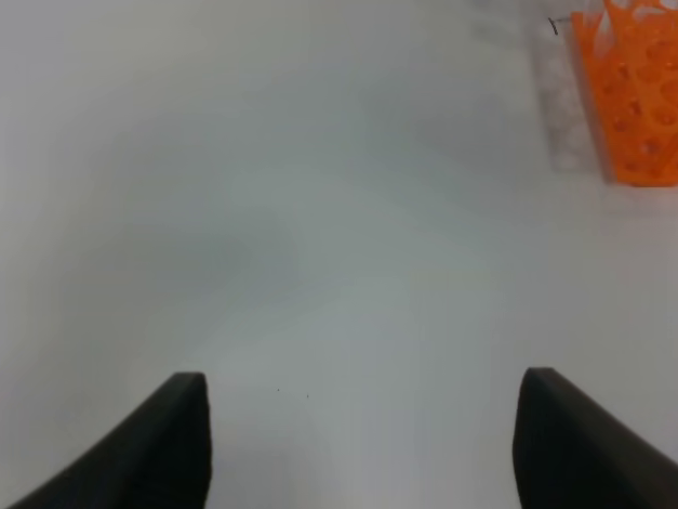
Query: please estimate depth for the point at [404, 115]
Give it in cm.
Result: 49.1
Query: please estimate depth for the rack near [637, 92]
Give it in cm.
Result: 43.6
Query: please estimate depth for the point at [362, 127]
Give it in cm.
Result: 48.4
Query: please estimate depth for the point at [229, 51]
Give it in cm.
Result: 52.2
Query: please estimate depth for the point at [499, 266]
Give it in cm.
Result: 42.3
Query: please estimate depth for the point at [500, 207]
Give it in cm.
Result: 44.8
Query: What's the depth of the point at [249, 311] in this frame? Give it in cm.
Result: 40.1
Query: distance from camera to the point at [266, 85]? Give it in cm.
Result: 50.3
